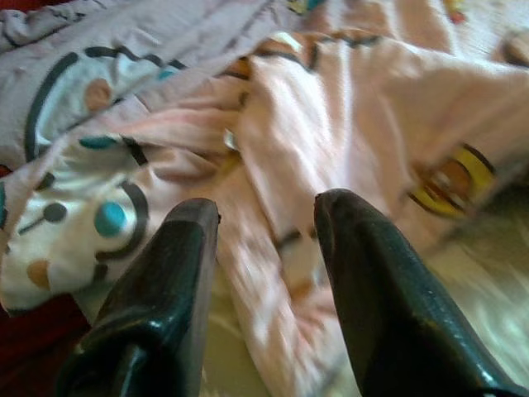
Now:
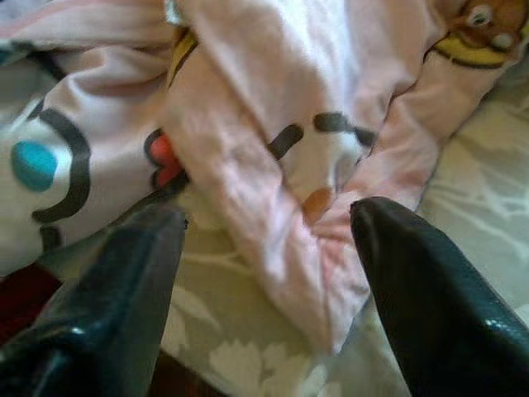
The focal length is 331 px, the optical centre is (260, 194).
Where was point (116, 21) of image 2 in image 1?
[191, 135]
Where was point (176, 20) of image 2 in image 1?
[231, 145]
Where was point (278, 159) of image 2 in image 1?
[279, 252]
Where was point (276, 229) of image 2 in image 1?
[267, 303]
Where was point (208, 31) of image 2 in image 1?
[250, 158]
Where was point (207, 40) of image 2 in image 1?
[248, 163]
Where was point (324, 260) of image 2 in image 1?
[298, 337]
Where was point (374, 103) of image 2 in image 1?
hidden
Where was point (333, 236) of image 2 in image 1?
[308, 319]
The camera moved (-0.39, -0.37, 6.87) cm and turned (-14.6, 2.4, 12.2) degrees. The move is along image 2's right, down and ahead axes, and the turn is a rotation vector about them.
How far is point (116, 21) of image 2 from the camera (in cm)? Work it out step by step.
Same point in image 1: (191, 135)
Lens distortion: small
Without the rotation = (191, 135) rotated by (14.6, -2.4, -12.2) degrees = (149, 61)
Shift in y = 61 − 21 = 40 px
Pixels from centre = 61 − 194 = -133 px
Depth = (focal length × move down − pixels from centre × move ahead) / shift = (331 × (-0.37) − (-133) × 6.87) / 40 = (-122.47 − (-913.71)) / 40 = 791.24 / 40 = 19.8 cm
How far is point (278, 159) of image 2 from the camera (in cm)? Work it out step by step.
Same point in image 1: (279, 252)
Lens distortion: small
Without the rotation = (279, 252) rotated by (14.6, -2.4, -12.2) degrees = (268, 164)
Shift in x = 268 − 278 = -10 px
Pixels from centre = 268 − 260 = 8 px
Depth = (focal length × move right − pixels from centre × move ahead) / shift = (331 × (-0.39) − 8 × 6.87) / (-10) = (-129.09 − 54.96) / (-10) = -184.05 / (-10) = 18.4 cm
